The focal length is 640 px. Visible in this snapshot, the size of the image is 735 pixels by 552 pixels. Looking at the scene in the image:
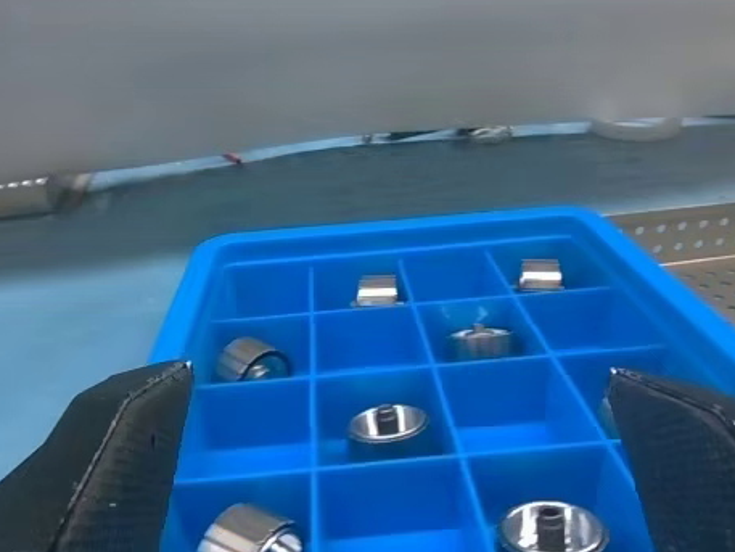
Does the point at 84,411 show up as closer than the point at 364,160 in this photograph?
Yes

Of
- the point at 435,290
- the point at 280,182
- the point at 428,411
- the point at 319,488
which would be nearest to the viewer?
the point at 319,488

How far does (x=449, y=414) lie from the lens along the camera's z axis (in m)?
0.240

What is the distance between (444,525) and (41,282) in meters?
0.363

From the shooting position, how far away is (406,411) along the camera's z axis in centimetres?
25.3

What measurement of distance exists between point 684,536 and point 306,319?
23.6cm

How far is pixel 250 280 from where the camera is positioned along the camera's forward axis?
346 mm

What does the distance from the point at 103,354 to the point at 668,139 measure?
0.614 metres

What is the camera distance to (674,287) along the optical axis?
0.288 m

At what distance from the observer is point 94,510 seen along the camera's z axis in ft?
0.214

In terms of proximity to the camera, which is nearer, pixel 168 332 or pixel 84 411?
pixel 84 411

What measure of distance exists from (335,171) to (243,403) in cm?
42.7

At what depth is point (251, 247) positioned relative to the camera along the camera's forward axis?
35.4cm

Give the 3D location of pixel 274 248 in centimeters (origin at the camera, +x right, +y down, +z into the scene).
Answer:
(-5.2, -1.5, 35.8)

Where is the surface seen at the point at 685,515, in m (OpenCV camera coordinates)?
(0.041, 0.031, 0.083)

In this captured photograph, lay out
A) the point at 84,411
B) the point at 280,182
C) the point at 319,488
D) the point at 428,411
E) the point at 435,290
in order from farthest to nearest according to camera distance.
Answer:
the point at 280,182 → the point at 435,290 → the point at 428,411 → the point at 319,488 → the point at 84,411

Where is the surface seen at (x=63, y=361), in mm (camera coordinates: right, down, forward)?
(-173, 49, 354)

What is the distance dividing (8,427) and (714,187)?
559 millimetres

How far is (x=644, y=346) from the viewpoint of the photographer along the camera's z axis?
0.898ft

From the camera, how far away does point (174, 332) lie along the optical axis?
0.893 ft

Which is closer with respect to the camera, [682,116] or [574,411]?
[574,411]

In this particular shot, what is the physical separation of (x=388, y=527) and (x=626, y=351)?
127 mm

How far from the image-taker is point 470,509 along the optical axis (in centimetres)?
20.4
